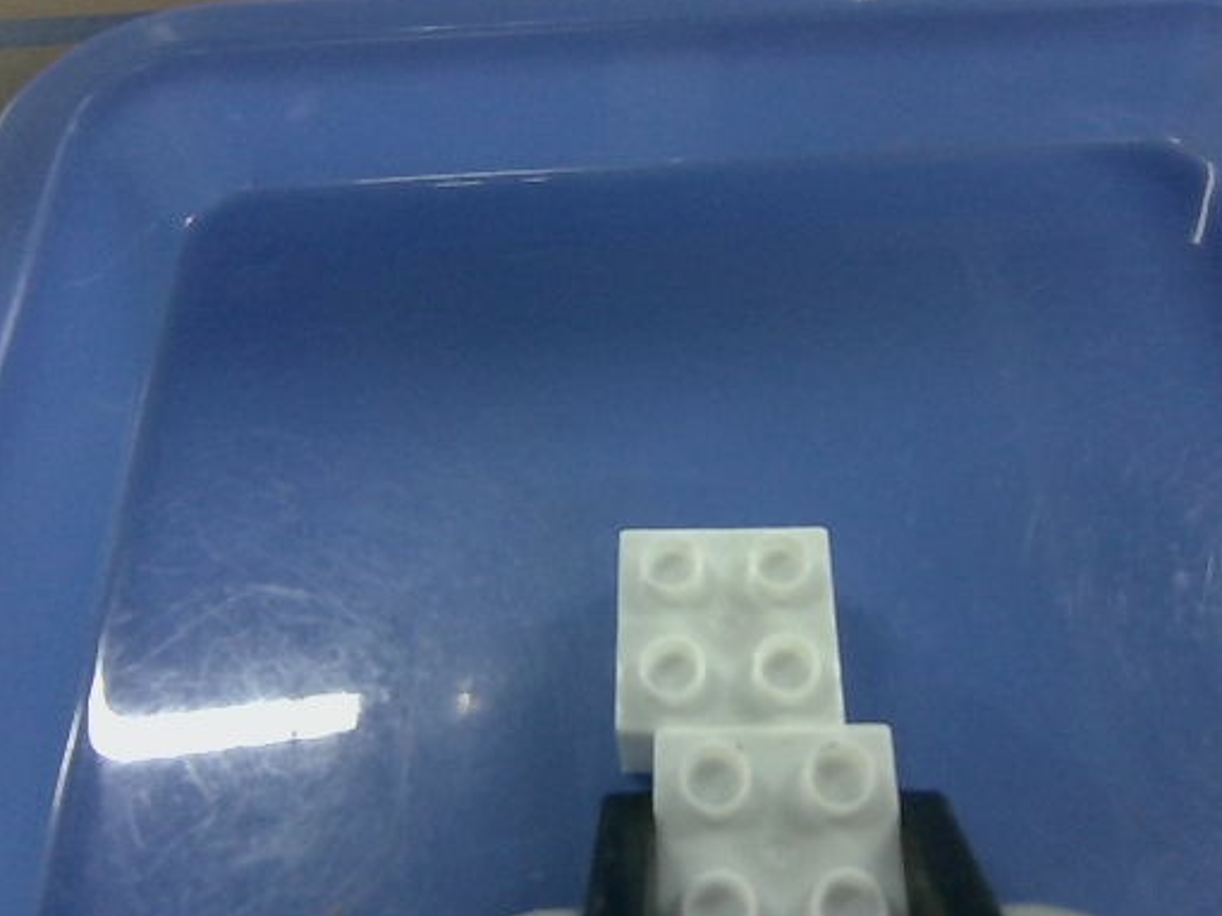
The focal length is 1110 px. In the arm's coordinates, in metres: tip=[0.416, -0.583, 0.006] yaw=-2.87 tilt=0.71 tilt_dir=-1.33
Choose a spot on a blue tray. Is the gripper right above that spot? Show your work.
Blue tray: pixel (400, 367)
Spot straight below the gripper: (773, 862)
Error right in the picture ≈ -0.065 m
Error up in the picture ≈ 0.093 m
Picture right, in the arm's axes = (cos(yaw), sin(yaw)) = (cos(-2.87), sin(-2.87)) = (-0.963, -0.268)
Picture up, in the arm's axes = (-sin(yaw), cos(yaw)) = (0.268, -0.963)
Move = error right · picture right + error up · picture up = -0.065 · (-0.963, -0.268) + 0.093 · (0.268, -0.963) = (0.088, -0.072) m
Target = tip + move = (0.416, -0.583) + (0.088, -0.072) = (0.504, -0.655) m
Distance to move = √(0.088² + (-0.072)²) = 0.114 m
Lined up (within 0.02 m)? 0.114 ≥ 0.02, so no
